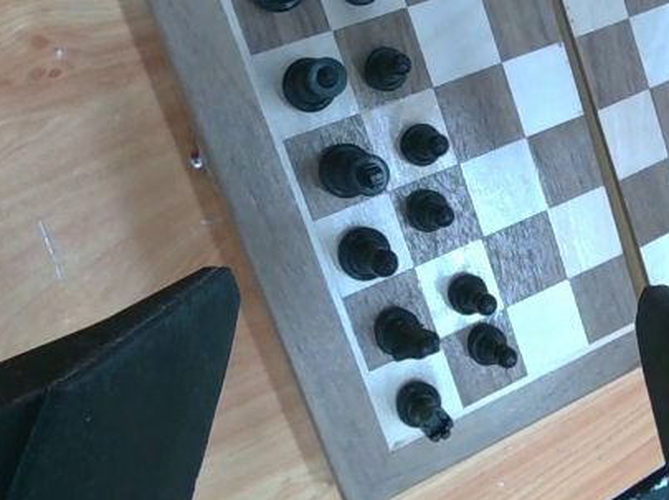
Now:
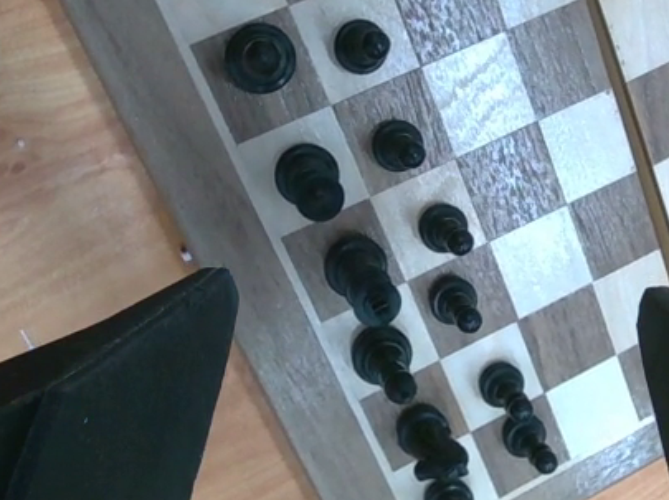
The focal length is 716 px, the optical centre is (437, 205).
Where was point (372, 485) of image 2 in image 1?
[350, 384]
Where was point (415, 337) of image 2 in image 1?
[394, 242]
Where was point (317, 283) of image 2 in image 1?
[312, 184]
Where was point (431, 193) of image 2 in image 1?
[412, 116]
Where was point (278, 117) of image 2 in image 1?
[287, 36]
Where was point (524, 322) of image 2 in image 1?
[488, 240]
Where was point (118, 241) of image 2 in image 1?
[134, 147]
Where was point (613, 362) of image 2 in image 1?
[565, 285]
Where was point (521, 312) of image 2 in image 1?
[485, 230]
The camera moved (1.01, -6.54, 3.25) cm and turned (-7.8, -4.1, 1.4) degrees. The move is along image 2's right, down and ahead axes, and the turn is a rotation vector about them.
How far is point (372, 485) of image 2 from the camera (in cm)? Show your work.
In image 1: (350, 384)
Lens distortion: small
Corrected for the turn = (350, 384) rotated by (7.8, 4.1, -1.4) degrees = (406, 284)
Disparity in y = 284 - 485 = -201 px
Pixels from centre = 284 - 205 = 79 px
Depth = (focal length · move down - pixels from centre · move ahead) / disparity = (716 · (-6.54) - 79 · 3.25) / (-201) = (-4682.64 - 256.75) / (-201) = -4939.39 / (-201) = 24.6 cm
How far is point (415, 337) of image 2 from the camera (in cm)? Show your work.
In image 1: (394, 242)
Lens distortion: small
Corrected for the turn = (394, 242) rotated by (7.8, 4.1, -1.4) degrees = (445, 145)
Disparity in y = 145 - 337 = -192 px
Pixels from centre = 145 - 205 = -60 px
Depth = (focal length · move down - pixels from centre · move ahead) / disparity = (716 · (-6.54) - (-60) · 3.25) / (-192) = (-4682.64 - (-195)) / (-192) = -4487.64 / (-192) = 23.4 cm
